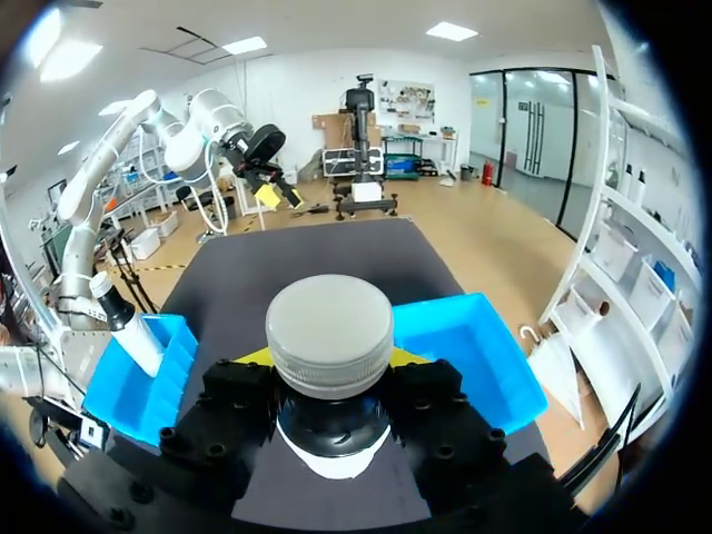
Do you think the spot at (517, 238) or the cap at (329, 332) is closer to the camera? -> The cap at (329, 332).
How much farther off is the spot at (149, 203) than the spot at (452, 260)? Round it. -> 150 centimetres.
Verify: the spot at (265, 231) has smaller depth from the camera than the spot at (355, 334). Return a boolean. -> False
